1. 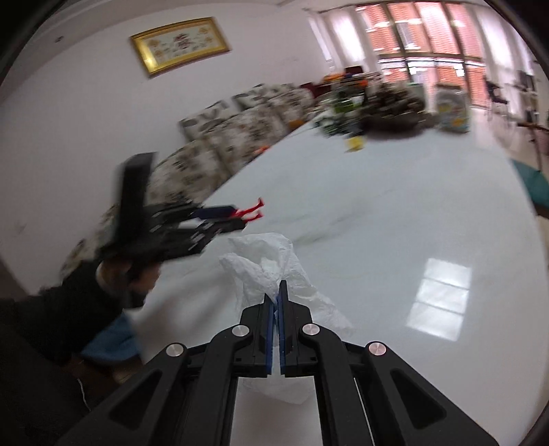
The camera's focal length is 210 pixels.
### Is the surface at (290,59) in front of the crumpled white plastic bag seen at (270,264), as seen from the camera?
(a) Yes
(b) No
(b) No

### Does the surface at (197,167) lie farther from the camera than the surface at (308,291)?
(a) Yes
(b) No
(a) Yes

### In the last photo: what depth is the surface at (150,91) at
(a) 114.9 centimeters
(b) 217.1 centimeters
(a) 114.9 centimeters

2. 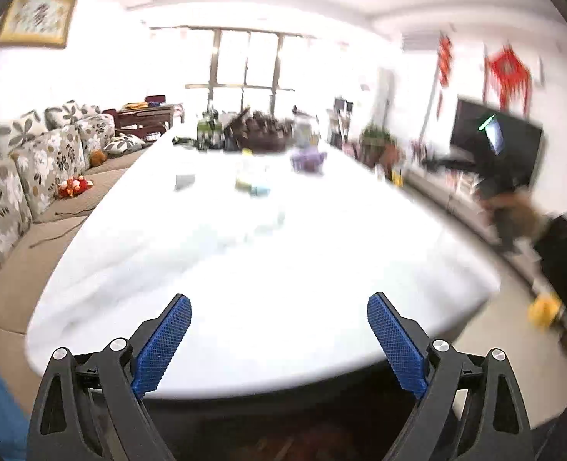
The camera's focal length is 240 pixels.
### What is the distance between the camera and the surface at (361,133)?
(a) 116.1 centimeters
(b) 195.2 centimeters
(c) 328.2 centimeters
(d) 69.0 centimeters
(c) 328.2 centimeters

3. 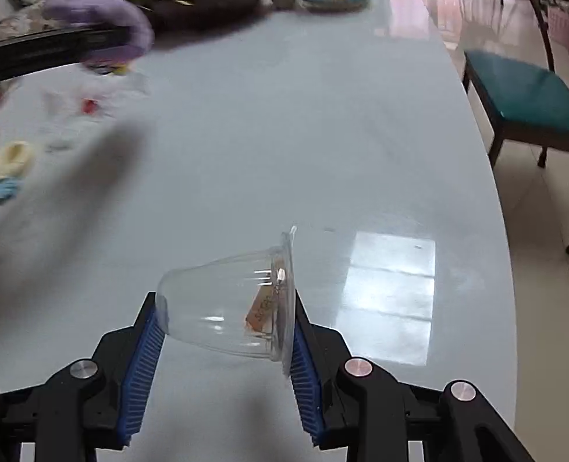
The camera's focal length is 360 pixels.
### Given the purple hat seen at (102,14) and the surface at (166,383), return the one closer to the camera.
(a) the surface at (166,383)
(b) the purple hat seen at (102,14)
(a) the surface at (166,383)

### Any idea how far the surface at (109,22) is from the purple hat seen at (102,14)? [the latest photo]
0.8 centimeters

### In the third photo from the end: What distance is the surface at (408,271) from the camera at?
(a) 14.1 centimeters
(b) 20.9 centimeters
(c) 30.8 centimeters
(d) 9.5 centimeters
(b) 20.9 centimeters

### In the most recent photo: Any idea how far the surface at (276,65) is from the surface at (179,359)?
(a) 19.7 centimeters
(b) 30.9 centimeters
(b) 30.9 centimeters

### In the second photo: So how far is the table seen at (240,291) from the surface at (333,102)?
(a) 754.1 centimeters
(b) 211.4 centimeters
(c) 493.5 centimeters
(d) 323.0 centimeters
(c) 493.5 centimeters

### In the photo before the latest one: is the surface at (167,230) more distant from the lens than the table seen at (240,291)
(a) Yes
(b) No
(a) Yes

